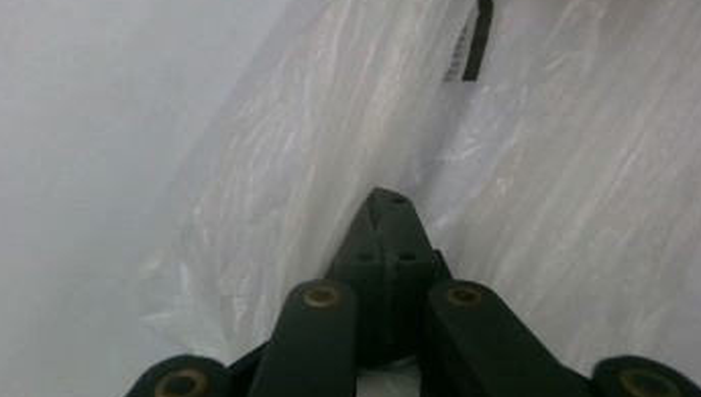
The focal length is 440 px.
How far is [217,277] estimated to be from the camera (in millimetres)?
107

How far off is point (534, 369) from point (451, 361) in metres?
0.012

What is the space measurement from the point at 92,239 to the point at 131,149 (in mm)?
28

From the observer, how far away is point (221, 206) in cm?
11.2

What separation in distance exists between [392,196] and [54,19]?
126mm

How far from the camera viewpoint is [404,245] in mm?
85

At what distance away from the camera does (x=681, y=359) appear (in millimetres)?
128

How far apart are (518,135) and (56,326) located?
13.8 centimetres

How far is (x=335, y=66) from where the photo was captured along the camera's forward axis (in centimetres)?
11.5

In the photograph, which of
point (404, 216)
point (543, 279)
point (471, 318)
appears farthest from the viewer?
point (543, 279)

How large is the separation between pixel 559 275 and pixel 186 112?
115mm

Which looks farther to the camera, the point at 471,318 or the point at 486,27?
the point at 486,27

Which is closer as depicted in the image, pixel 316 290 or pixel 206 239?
pixel 316 290

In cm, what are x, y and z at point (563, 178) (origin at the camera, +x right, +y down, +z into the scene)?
(5.9, -0.6, 12.5)

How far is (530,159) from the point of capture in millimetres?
127

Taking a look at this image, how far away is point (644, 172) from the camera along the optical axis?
12.4 centimetres

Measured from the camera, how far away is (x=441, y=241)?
12.6 centimetres

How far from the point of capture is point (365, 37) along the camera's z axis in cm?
11.5

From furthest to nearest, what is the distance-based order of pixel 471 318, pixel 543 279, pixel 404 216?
pixel 543 279, pixel 404 216, pixel 471 318

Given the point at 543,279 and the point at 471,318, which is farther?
the point at 543,279

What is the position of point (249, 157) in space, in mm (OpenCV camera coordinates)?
(-26, -11, 114)

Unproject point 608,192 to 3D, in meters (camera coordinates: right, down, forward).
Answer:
(0.070, -0.002, 0.124)

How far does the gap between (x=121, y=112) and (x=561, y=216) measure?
130 millimetres
